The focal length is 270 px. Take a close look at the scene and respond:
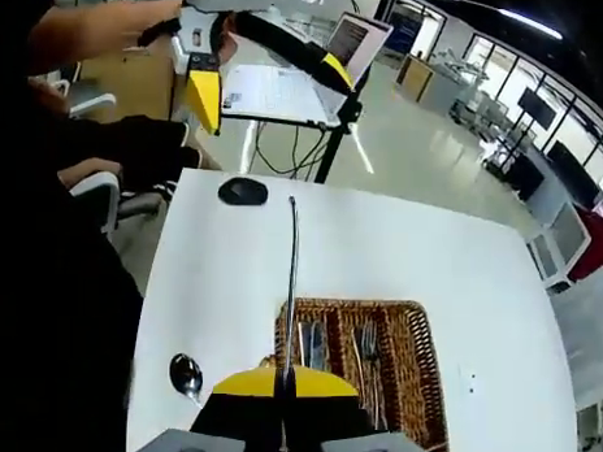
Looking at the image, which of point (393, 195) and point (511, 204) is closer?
point (393, 195)

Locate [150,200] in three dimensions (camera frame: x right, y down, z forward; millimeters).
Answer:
(-511, -93, 828)

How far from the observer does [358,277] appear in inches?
19.81

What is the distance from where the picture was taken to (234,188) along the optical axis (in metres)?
0.534

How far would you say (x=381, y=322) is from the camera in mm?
414

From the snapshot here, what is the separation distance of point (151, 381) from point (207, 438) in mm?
341

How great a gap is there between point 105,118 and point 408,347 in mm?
1280

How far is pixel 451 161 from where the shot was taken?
3.199m

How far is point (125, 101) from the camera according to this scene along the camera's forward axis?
60.78 inches

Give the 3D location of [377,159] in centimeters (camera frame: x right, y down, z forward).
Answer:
(75.8, -66.8, 259.8)

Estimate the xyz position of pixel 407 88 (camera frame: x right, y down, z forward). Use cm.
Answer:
(210.6, -270.0, 461.6)

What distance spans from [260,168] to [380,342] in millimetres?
1723

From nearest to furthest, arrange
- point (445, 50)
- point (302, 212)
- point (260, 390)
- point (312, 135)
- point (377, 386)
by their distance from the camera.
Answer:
point (260, 390)
point (377, 386)
point (302, 212)
point (312, 135)
point (445, 50)

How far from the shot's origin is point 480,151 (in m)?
4.068

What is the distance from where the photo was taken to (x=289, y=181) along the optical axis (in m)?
0.631

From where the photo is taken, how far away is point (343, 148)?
2546 millimetres

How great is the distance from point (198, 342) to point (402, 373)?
1.090 ft

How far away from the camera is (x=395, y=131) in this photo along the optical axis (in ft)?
10.568

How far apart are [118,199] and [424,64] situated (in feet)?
17.481

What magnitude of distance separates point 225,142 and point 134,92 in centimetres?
84.1

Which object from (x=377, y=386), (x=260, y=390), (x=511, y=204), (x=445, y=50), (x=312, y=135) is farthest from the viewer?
(x=445, y=50)

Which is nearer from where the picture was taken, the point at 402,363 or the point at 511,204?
the point at 402,363

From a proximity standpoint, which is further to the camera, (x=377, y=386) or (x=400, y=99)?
(x=400, y=99)
